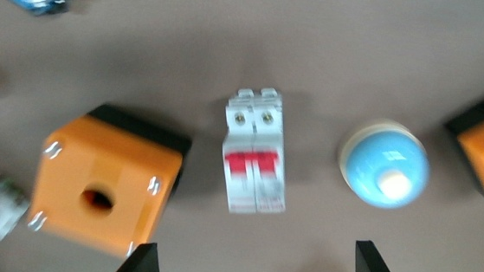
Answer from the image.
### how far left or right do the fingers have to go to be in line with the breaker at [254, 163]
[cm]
0.3 to the left

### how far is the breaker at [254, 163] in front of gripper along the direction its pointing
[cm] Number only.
3.8

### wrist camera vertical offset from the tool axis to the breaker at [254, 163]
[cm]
3.4 up

